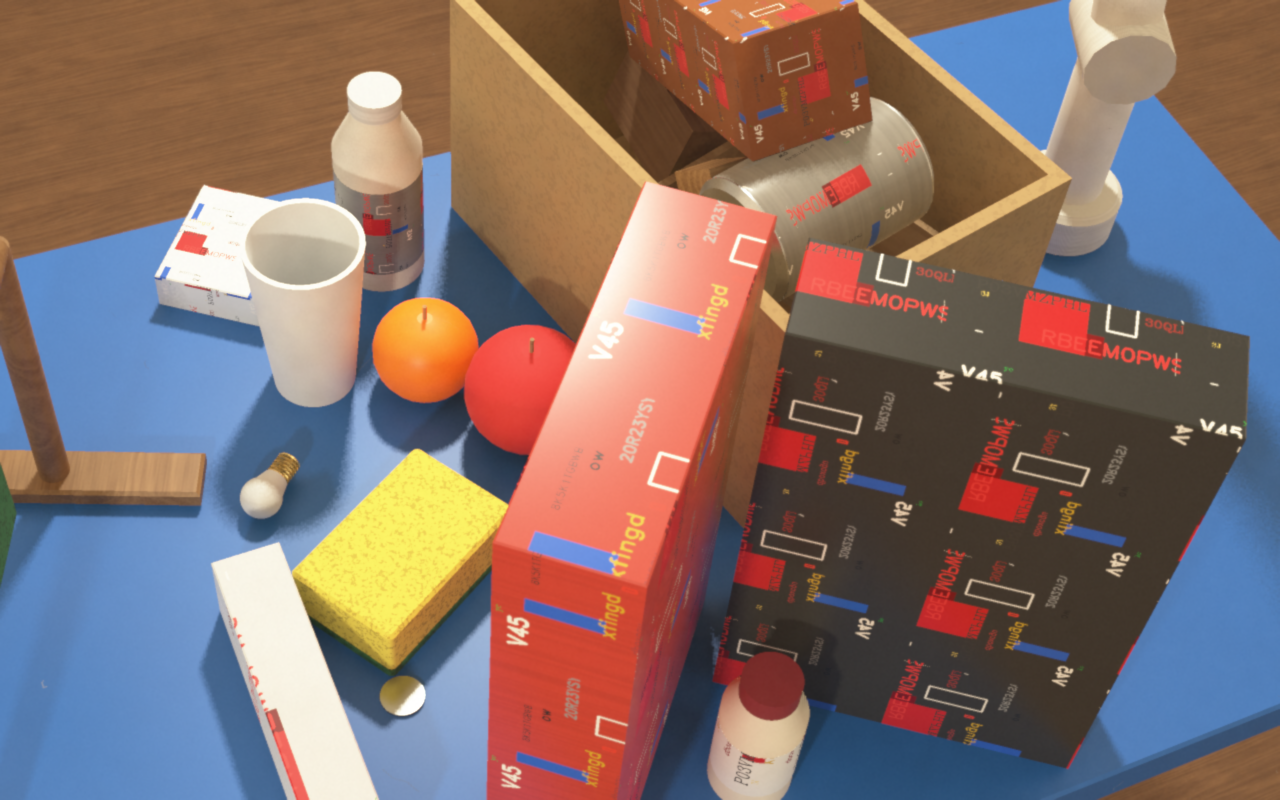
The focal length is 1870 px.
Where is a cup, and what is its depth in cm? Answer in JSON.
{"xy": [307, 314], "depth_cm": 100.8}
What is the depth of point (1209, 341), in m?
0.783
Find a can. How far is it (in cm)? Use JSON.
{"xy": [834, 190], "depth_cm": 96.7}
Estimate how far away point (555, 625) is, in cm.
70.3
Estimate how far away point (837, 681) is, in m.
0.960
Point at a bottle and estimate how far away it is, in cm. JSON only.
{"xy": [381, 180], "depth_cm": 106.9}
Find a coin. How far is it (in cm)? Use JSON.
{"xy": [402, 696], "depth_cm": 96.8}
